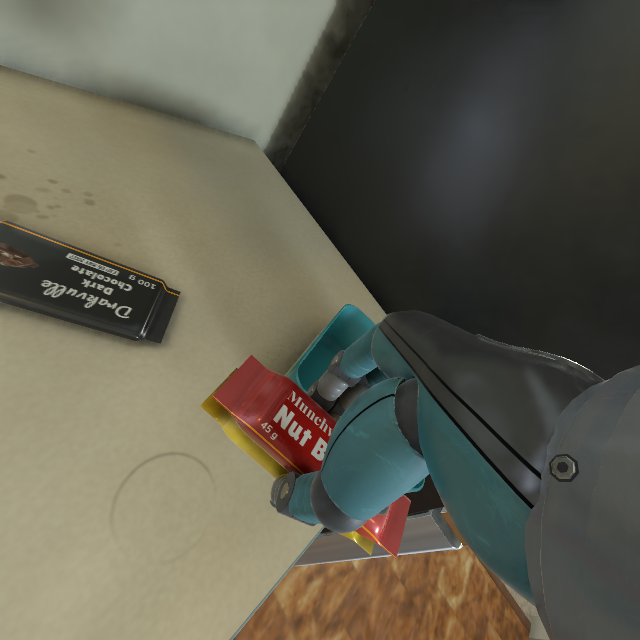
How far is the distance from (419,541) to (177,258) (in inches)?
29.22

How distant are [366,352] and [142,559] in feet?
0.659

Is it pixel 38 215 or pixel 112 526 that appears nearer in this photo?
pixel 112 526

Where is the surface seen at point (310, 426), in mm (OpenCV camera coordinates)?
(-5, 53, 150)

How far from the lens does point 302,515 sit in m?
0.117

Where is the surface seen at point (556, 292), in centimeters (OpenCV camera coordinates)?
(32.8, -3.8, 42.0)

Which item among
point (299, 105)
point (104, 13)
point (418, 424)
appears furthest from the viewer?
point (299, 105)

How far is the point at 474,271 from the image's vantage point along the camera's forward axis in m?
0.477

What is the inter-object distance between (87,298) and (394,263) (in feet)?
1.498

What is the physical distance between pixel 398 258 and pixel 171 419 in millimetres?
444

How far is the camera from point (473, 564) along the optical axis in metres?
1.514

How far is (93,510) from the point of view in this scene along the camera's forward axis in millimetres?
196

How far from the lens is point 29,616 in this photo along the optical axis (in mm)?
159

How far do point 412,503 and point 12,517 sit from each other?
66.8 centimetres

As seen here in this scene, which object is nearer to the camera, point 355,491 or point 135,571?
point 355,491

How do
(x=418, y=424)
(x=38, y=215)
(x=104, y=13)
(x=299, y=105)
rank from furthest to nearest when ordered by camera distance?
(x=299, y=105)
(x=104, y=13)
(x=38, y=215)
(x=418, y=424)

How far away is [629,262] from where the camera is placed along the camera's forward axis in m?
0.369

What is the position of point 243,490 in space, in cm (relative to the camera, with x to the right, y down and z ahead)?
(-6.4, 14.2, 25.3)

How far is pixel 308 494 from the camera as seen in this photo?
11.2 centimetres

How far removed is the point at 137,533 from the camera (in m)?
0.201

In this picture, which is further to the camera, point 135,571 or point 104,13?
point 104,13

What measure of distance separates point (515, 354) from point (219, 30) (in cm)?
63.3

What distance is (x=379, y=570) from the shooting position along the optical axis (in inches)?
48.25
